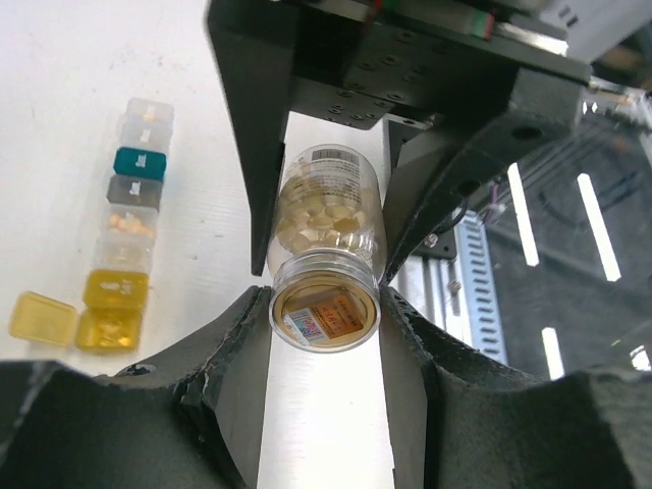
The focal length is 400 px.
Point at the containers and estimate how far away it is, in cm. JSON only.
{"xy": [127, 205], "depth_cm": 32.0}
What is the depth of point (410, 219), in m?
0.156
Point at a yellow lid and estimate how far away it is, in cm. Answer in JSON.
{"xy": [41, 315], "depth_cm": 25.1}
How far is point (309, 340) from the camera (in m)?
0.150
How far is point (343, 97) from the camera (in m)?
0.152
